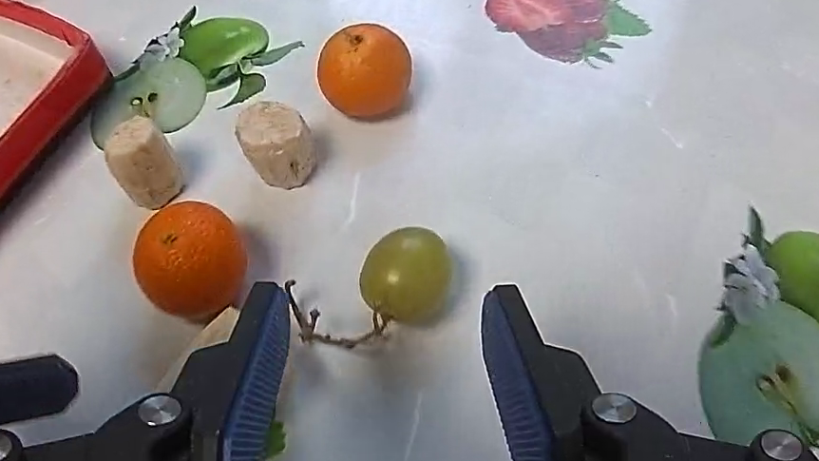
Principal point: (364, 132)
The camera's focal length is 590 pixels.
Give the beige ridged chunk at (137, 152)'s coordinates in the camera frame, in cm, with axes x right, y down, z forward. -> (-8.5, 0.1, 19.1)
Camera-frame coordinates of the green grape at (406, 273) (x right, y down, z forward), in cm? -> (0.7, 3.4, 15.7)
